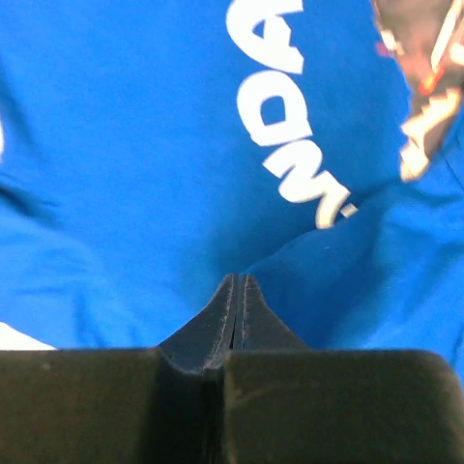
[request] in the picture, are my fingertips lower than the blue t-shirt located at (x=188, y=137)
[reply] yes
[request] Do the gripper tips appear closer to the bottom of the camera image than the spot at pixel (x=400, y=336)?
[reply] no
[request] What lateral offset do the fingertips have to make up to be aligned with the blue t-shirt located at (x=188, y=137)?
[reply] left 2.6 cm
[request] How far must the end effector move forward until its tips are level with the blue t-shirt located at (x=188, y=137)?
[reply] 7.0 cm
